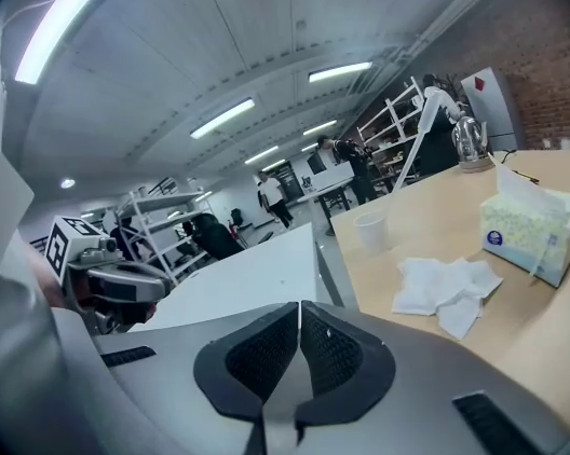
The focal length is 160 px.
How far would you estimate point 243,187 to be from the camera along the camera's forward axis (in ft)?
17.363

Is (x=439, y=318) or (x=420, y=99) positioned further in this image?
(x=420, y=99)

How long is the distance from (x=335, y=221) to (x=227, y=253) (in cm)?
109.2

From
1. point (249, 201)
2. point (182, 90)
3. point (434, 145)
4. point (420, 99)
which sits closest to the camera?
point (434, 145)

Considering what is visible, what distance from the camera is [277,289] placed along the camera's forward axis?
35.9cm

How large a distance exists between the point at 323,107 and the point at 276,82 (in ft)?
6.938

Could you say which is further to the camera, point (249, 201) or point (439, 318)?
point (249, 201)

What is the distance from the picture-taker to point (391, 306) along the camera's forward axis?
17.8 centimetres

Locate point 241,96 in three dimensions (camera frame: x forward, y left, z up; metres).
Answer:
(2.423, 0.823, 2.332)

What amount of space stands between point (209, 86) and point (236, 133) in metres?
1.889

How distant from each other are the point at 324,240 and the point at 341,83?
378.0 centimetres

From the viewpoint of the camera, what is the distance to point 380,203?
58.4cm

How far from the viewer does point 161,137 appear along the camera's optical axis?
217.9 cm

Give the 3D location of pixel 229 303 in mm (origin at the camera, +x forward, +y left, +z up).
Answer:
(395, 146, -197)

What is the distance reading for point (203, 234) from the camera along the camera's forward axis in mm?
1347

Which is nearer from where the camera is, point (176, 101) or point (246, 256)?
point (246, 256)

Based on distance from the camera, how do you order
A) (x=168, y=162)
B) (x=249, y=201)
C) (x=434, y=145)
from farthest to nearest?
(x=249, y=201) → (x=168, y=162) → (x=434, y=145)

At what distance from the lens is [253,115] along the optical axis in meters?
3.257

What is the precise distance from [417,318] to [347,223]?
0.442 m

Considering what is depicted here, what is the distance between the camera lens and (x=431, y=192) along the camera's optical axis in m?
0.433

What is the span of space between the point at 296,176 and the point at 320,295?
536.9cm

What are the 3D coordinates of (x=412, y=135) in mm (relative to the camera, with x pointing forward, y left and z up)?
(2645, -2743, 2024)

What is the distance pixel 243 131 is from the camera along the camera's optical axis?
3.776 meters
